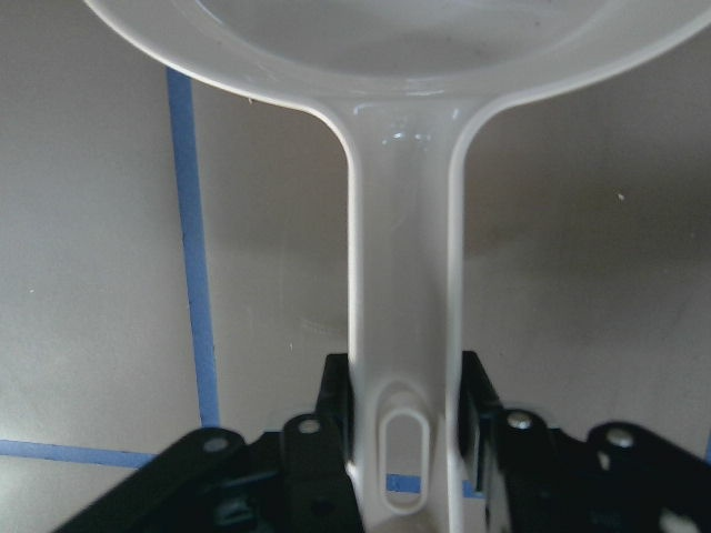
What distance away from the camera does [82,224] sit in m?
0.230

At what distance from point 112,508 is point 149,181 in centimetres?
16.3

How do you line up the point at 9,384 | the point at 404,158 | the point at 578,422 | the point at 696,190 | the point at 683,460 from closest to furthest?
the point at 683,460 → the point at 404,158 → the point at 696,190 → the point at 578,422 → the point at 9,384

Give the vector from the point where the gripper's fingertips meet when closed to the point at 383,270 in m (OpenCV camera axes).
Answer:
(-0.006, -0.037, -0.012)

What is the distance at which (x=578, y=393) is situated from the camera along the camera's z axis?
23.2 centimetres

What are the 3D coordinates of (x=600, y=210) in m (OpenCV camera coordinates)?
(0.094, -0.022, 0.207)

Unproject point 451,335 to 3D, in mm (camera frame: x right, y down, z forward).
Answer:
(25, 20, 148)

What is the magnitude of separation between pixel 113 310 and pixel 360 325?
5.81 inches

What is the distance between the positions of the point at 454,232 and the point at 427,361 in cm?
3.8

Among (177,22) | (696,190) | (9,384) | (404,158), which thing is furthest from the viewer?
(9,384)

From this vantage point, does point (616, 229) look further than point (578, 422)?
No

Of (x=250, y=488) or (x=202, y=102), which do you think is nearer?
(x=250, y=488)

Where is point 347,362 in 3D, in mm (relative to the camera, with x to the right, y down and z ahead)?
(-5, 28, 147)

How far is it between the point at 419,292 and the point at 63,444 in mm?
226

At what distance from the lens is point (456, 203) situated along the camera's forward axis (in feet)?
0.476

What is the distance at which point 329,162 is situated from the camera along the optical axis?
211 mm

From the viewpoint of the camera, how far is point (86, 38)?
8.08 inches

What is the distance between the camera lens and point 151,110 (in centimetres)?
21.1

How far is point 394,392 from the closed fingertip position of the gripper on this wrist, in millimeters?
10

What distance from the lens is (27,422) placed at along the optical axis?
0.872 ft

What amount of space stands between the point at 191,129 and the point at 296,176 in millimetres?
46

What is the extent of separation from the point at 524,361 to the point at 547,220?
0.064 meters

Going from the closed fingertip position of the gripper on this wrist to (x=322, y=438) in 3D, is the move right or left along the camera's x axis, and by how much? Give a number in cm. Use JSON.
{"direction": "left", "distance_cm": 2.0}

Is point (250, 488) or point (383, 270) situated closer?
point (250, 488)

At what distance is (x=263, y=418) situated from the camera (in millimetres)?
251

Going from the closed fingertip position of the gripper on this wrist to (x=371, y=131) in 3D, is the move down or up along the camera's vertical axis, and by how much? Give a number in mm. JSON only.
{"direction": "up", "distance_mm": 75}

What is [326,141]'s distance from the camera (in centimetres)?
20.9
